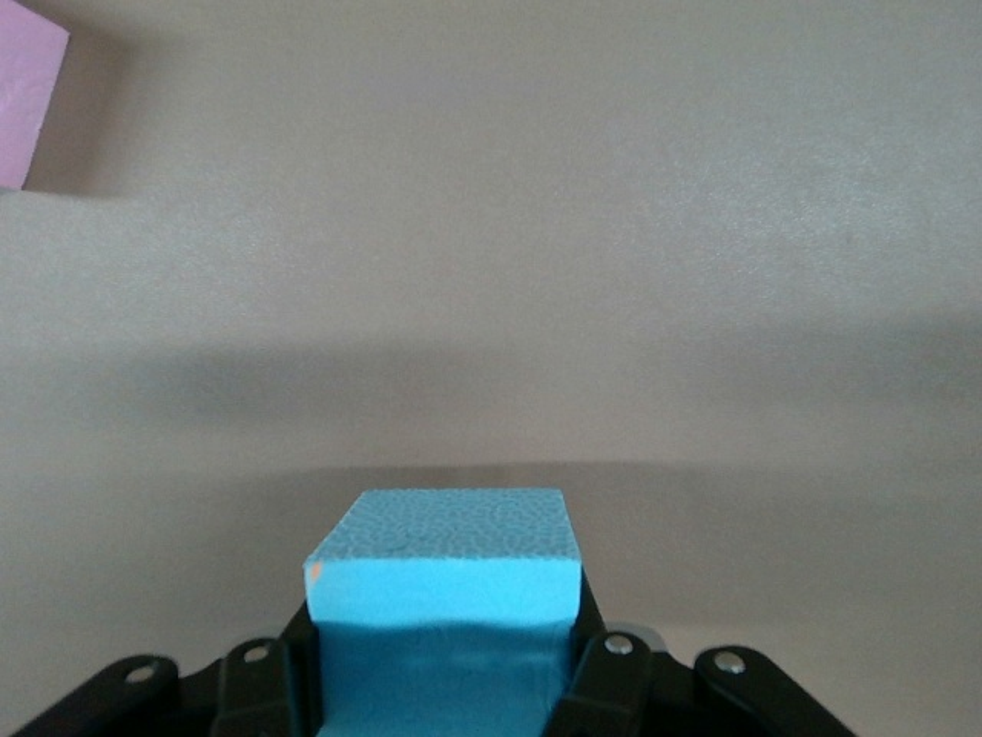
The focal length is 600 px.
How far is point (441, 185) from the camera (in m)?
0.22
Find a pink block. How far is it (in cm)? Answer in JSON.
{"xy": [32, 42], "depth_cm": 21.2}
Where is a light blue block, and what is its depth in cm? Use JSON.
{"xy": [445, 591], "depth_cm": 11.8}
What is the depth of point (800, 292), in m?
0.22
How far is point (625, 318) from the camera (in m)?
0.22
